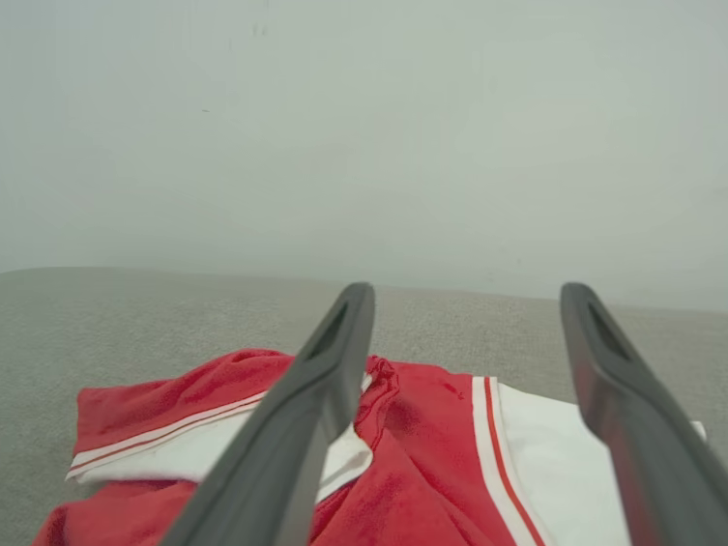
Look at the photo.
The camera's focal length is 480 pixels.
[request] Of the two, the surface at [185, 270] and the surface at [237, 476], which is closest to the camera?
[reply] The surface at [237, 476].
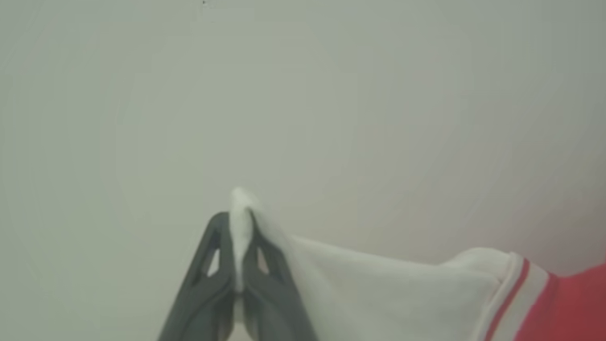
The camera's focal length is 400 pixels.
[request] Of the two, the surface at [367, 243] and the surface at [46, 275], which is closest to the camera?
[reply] The surface at [46, 275].
